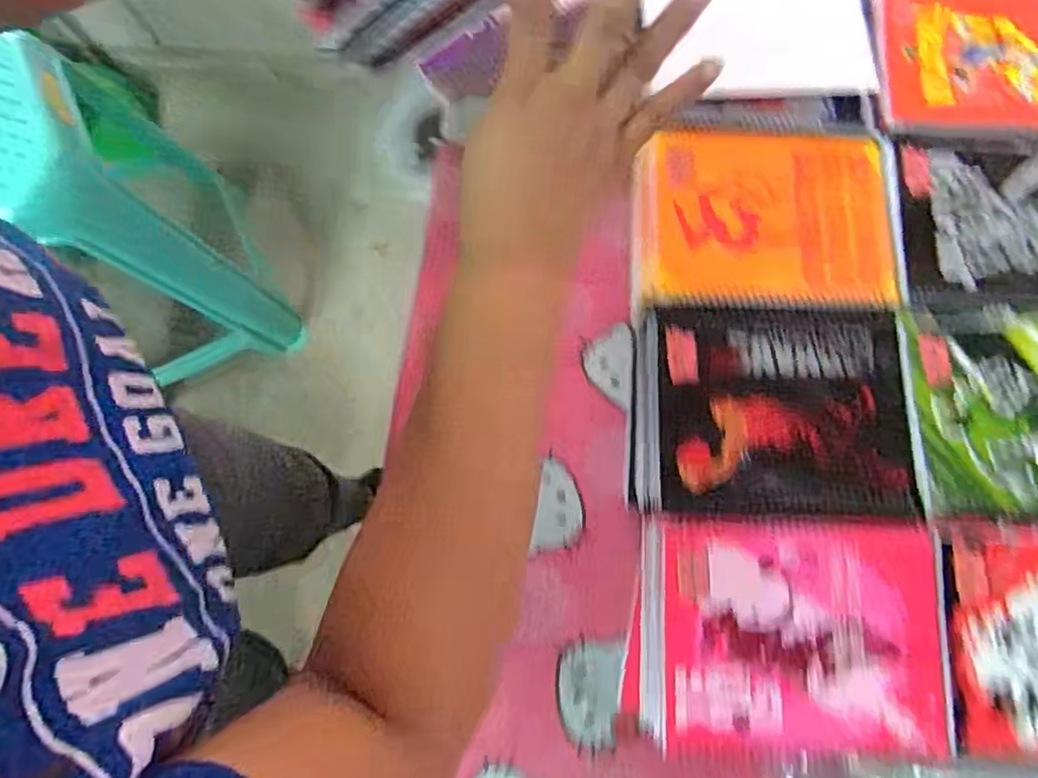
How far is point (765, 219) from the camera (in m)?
0.54
